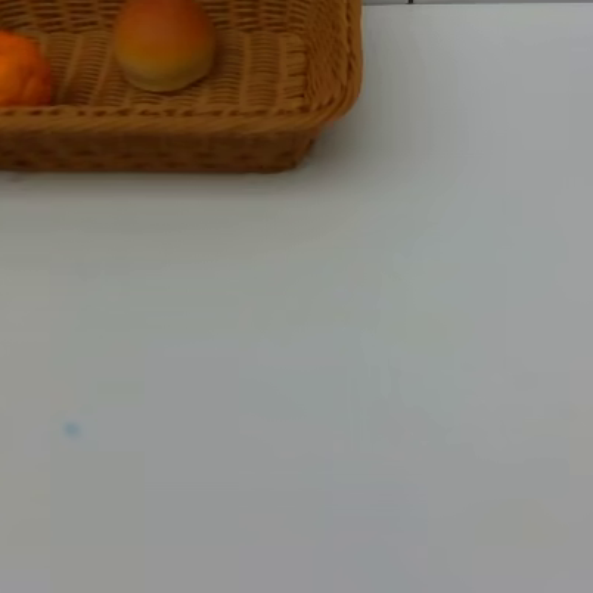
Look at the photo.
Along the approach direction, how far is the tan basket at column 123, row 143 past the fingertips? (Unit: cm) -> 39.8 cm
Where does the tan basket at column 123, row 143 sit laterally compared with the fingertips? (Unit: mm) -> 69 mm to the left
